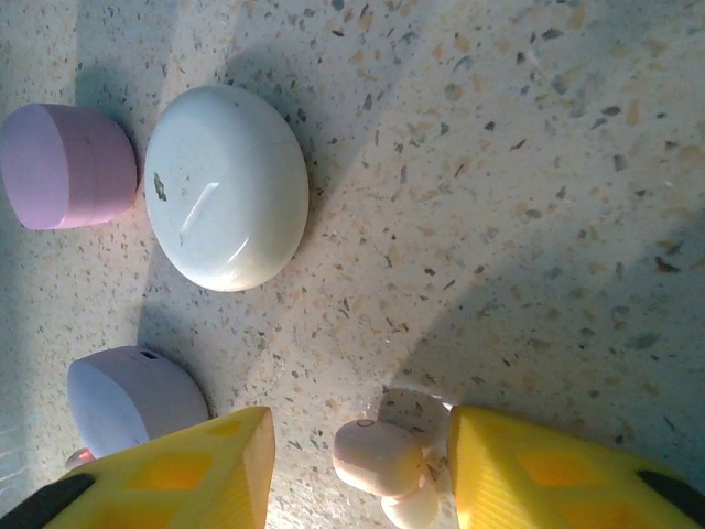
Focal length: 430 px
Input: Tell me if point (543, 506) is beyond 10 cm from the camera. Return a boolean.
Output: False
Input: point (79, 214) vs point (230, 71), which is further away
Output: point (79, 214)
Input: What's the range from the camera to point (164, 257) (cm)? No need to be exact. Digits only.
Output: 15
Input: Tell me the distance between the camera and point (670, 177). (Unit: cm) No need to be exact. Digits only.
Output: 6
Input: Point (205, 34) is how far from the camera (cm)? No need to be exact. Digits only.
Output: 12
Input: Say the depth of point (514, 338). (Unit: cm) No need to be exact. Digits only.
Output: 8
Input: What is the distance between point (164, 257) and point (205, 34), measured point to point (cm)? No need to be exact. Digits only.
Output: 7
